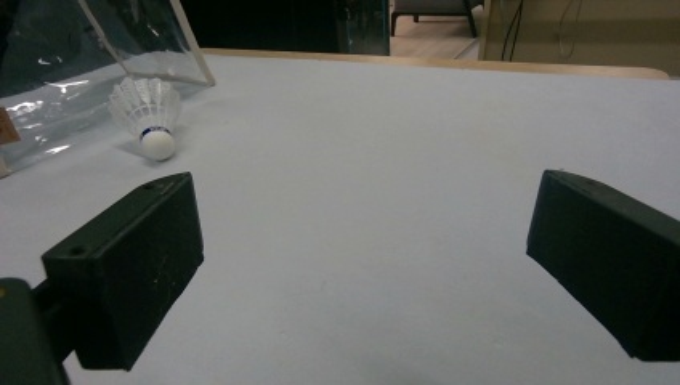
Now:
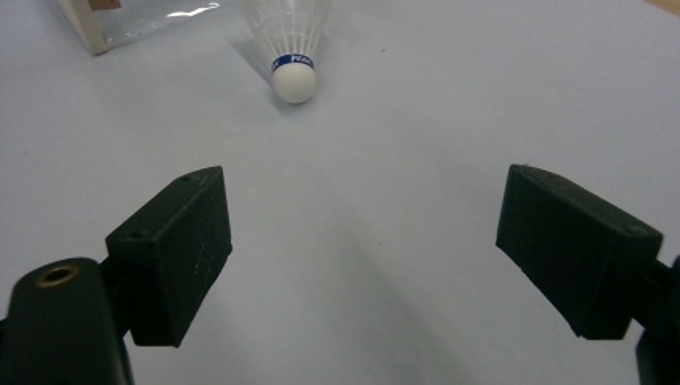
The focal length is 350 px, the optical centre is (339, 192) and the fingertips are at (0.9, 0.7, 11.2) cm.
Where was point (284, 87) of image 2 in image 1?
[149, 147]
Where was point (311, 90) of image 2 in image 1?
[172, 148]
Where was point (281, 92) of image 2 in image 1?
[148, 152]
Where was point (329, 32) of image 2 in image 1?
[185, 123]
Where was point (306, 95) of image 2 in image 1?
[169, 151]
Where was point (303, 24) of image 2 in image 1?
[157, 109]
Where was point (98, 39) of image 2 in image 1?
[1, 165]
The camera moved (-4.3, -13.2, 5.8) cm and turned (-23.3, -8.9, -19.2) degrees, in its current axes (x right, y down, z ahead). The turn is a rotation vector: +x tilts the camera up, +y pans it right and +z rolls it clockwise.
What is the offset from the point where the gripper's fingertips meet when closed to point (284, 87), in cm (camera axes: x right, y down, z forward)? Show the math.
Same point in image 1: (149, 147)
Lens distortion: small
Without the rotation = (149, 147) rotated by (23.3, 8.9, 19.2) degrees = (239, -66)
Disparity in y = -66 - 87 = -153 px
Pixels from centre = -66 - 192 = -258 px
Depth = (focal length × move down - pixels from centre × move ahead) / disparity = (350 × (-13.2) - (-258) × 5.8) / (-153) = (-4620 - (-1496.4)) / (-153) = -3123.6 / (-153) = 20.4 cm
Right of the camera = (x - centre x) × depth / focal length = (284 - 339) × 20.4 / 350 = -3.2 cm
Down from the camera = (y - centre y) × depth / focal length = (87 - 192) × 20.4 / 350 = -6.1 cm
Offset = (right, down, depth) - fingertips = (-3.2, -6.1, 20.4) - (0.9, 0.7, 11.2) = (-4.1, -6.8, 9.2) cm
Between the fingers? no
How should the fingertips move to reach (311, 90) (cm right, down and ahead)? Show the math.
Same point in image 1: (172, 148)
Lens distortion: small
Without the rotation = (172, 148) rotated by (23.3, 8.9, 19.2) degrees = (263, -57)
Disparity in y = -57 - 90 = -147 px
Pixels from centre = -57 - 192 = -249 px
Depth = (focal length × move down - pixels from centre × move ahead) / disparity = (350 × (-13.2) - (-249) × 5.8) / (-147) = (-4620 - (-1444.2)) / (-147) = -3175.8 / (-147) = 21.6 cm
Right of the camera = (x - centre x) × depth / focal length = (311 - 339) × 21.6 / 350 = -1.7 cm
Down from the camera = (y - centre y) × depth / focal length = (90 - 192) × 21.6 / 350 = -6.3 cm
Offset = (right, down, depth) - fingertips = (-1.7, -6.3, 21.6) - (0.9, 0.7, 11.2) = (-2.6, -7.0, 10.4) cm
Between the fingers? no
